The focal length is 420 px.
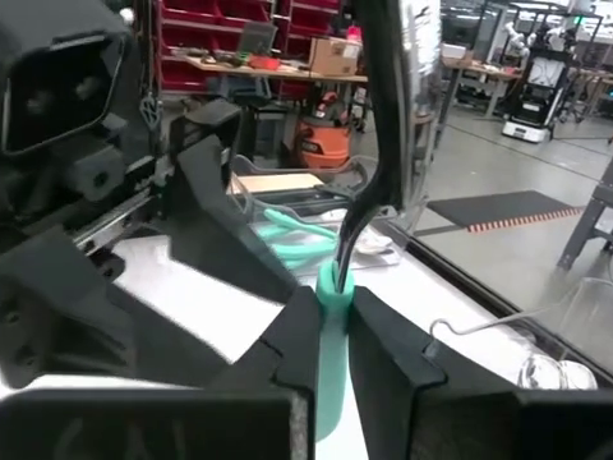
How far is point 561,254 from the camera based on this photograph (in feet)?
9.141

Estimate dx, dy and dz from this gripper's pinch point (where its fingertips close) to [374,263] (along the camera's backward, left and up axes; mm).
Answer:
(-479, -90, -29)

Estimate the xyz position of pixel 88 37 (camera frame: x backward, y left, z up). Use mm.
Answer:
(-122, 66, 58)

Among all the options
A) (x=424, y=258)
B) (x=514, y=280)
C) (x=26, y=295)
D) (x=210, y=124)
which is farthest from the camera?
(x=514, y=280)

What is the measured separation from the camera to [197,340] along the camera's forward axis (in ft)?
0.425

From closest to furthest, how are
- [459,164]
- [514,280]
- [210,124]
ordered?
[210,124]
[514,280]
[459,164]

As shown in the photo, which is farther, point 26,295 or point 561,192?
point 561,192

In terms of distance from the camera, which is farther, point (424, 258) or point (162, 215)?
point (424, 258)

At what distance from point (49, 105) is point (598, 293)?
9.622 ft

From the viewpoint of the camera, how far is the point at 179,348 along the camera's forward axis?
0.126 meters

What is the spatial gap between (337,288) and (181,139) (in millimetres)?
121

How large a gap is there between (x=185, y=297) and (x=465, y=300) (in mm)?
353

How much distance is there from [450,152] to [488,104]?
181.2 cm

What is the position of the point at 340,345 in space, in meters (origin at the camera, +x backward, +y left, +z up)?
(-0.099, -0.008, -0.028)

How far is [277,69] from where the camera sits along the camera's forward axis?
3.024 meters

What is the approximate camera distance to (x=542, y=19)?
515.0cm

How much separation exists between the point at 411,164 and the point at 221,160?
0.402 feet

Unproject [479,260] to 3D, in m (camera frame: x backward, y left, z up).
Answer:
(-2.556, -1.051, -0.183)

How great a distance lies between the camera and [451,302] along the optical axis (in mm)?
535

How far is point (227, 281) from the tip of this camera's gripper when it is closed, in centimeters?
8.3

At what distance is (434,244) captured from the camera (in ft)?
8.655

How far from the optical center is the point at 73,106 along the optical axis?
0.135 meters

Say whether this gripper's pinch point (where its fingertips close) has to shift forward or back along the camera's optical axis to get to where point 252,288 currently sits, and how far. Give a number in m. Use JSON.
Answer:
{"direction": "forward", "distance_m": 0.064}

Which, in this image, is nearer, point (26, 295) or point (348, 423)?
point (26, 295)

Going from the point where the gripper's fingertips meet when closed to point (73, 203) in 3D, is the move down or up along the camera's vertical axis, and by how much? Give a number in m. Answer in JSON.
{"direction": "up", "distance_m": 0.028}

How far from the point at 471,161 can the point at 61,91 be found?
15.092 ft

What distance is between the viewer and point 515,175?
417.1cm
